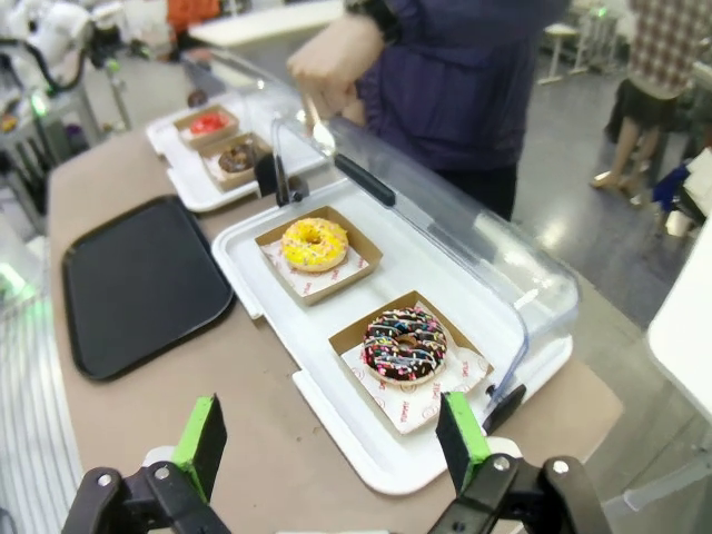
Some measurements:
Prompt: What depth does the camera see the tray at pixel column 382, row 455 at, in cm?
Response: 38.5

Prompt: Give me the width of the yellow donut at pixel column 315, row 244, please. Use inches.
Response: 3.6

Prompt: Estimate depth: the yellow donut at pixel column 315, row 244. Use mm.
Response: 576

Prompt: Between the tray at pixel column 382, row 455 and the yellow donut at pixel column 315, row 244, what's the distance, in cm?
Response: 31.1

